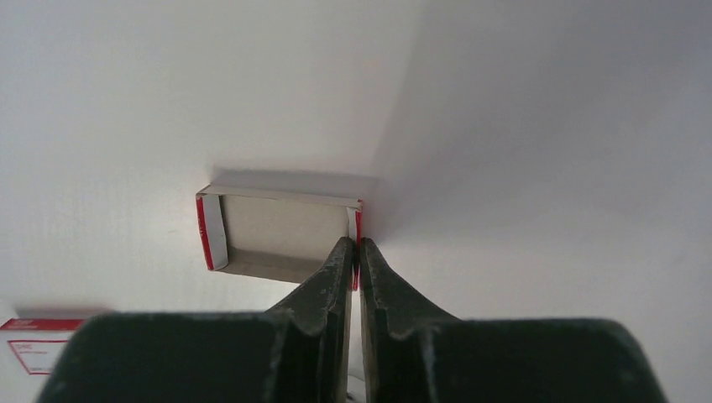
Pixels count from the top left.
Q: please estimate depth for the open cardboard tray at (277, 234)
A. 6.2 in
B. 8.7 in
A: A. 6.2 in
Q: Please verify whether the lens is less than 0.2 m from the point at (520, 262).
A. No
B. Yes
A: B. Yes
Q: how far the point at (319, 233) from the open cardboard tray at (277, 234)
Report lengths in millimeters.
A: 19 mm
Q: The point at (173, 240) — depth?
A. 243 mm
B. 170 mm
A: B. 170 mm
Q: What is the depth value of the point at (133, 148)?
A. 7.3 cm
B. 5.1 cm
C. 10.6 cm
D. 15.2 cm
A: D. 15.2 cm
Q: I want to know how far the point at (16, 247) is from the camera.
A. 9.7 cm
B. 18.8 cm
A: B. 18.8 cm
